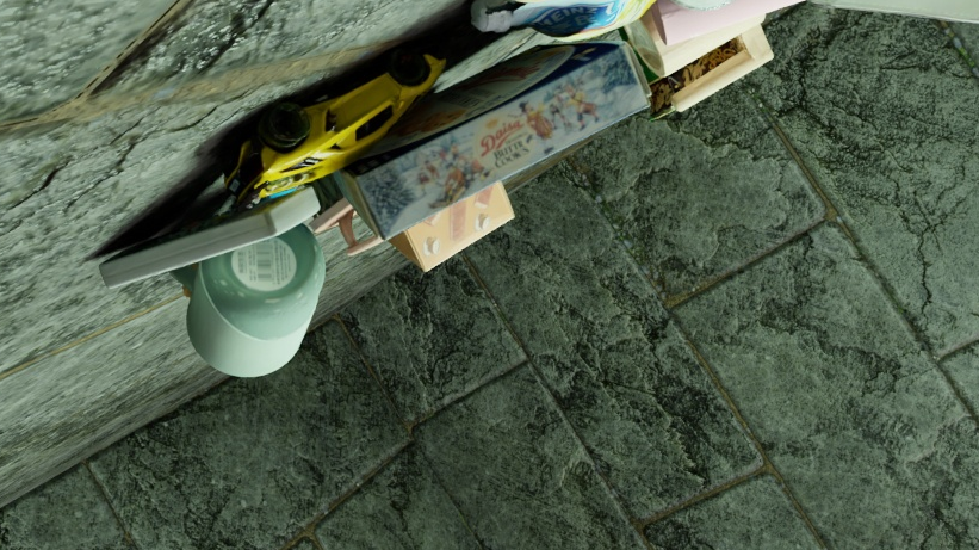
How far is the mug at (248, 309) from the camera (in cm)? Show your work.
Opposite edges: (185, 322), (326, 270)
Actual size across the view ≈ 10.2 cm
Apparent size = √((326 − 185)² + (322 − 270)²) = 150 px
Focal length ≈ 1090 px
Depth = focal length × actual size / apparent size = 1090 × 10.2 / 150 = 74.1 cm
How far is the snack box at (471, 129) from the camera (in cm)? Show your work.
Opposite edges: (345, 199), (634, 54)
Actual size across the view ≈ 21.1 cm
Apparent size = √((634 − 345)² + (199 − 54)²) = 323 px
Depth = focal length × actual size / apparent size = 1090 × 21.1 / 323 = 71.2 cm
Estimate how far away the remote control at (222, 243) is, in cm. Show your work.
Opposite edges: (103, 279), (319, 201)
Actual size across the view ≈ 13.9 cm
Apparent size = √((319 − 103)² + (279 − 201)²) = 230 px
Depth = focal length × actual size / apparent size = 1090 × 13.9 / 230 = 65.9 cm
